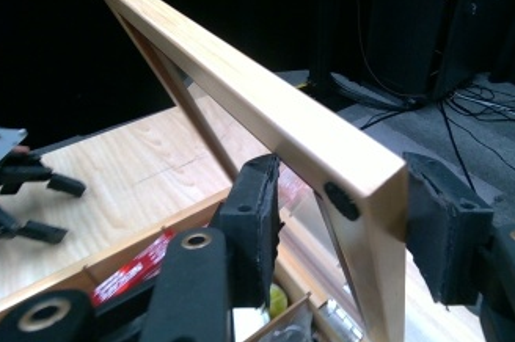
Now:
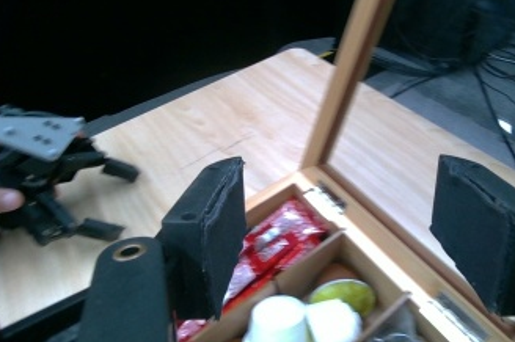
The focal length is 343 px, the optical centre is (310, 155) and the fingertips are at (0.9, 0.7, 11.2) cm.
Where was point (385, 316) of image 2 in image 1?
[286, 311]
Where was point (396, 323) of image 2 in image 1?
[296, 319]
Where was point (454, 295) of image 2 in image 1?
[339, 299]
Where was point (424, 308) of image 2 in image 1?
[320, 307]
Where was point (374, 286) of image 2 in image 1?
[286, 290]
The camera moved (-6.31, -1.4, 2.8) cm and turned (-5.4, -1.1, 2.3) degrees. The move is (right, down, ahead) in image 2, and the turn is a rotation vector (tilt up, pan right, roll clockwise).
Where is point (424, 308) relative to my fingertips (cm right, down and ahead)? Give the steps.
Same point in image 1: (320, 307)
Lens distortion: small
Corrected for the turn = (320, 307) rotated by (5.4, 1.1, -2.3) degrees = (331, 269)
Shift in x = 331 - 424 = -93 px
Pixels from centre = 331 - 310 = 21 px
Depth = (focal length × move right - pixels from centre × move ahead) / shift = (343 × (-6.31) - 21 × 2.8) / (-93) = (-2164.33 - 58.8) / (-93) = -2223.13 / (-93) = 23.9 cm
Right of the camera ≈ 8.0 cm
Down from the camera ≈ 10.8 cm
From the fingertips = (right, down, depth) - fingertips = (8.0, 10.8, 23.9) - (0.9, 0.7, 11.2) = (7.1, 10.1, 12.7) cm
Between the fingers? no
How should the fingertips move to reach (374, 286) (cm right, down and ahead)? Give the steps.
Same point in image 1: (286, 290)
Lens distortion: small
Corrected for the turn = (286, 290) rotated by (5.4, 1.1, -2.3) degrees = (298, 254)
Shift in x = 298 - 374 = -76 px
Pixels from centre = 298 - 310 = -12 px
Depth = (focal length × move right - pixels from centre × move ahead) / shift = (343 × (-6.31) - (-12) × 2.8) / (-76) = (-2164.33 - (-33.6)) / (-76) = -2130.73 / (-76) = 28.0 cm
Right of the camera = (x - centre x) × depth / focal length = (374 - 310) × 28.0 / 343 = 5.2 cm
Down from the camera = (y - centre y) × depth / focal length = (286 - 155) × 28.0 / 343 = 10.7 cm
From the fingertips = (right, down, depth) - fingertips = (5.2, 10.7, 28.0) - (0.9, 0.7, 11.2) = (4.3, 10.0, 16.8) cm
Between the fingers? no
